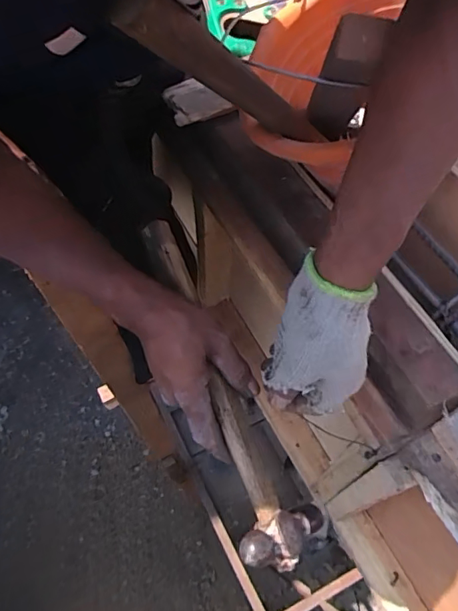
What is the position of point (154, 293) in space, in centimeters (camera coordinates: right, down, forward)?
(-6.3, -1.0, 40.1)

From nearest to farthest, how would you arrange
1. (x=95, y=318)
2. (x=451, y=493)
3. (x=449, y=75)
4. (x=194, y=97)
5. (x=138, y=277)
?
(x=449, y=75) → (x=138, y=277) → (x=451, y=493) → (x=194, y=97) → (x=95, y=318)

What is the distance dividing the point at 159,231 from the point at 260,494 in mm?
268

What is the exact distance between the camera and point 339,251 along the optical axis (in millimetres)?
335

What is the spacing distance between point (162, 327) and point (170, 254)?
104 millimetres

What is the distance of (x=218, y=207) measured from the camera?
2.214 ft

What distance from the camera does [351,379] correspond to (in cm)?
37.2

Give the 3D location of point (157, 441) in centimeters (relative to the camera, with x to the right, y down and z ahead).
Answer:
(-17.7, 33.7, 117.8)

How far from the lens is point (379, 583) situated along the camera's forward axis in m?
0.75

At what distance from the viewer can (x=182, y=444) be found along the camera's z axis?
6.221ft

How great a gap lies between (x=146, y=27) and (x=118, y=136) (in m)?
0.20

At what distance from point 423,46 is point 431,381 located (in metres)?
0.27

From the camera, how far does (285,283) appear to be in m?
0.57

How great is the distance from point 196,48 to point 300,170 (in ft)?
0.80

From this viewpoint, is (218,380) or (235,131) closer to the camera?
(218,380)

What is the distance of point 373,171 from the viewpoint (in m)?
0.32

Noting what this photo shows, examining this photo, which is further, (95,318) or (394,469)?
(95,318)

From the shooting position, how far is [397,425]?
18.42 inches

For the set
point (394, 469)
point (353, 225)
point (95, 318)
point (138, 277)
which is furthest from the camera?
point (95, 318)

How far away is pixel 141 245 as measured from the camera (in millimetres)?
506

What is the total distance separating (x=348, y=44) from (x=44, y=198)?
25.3 centimetres

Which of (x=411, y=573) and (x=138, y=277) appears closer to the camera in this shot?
(x=138, y=277)

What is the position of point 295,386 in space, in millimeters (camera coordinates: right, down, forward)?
(50, 62, 362)
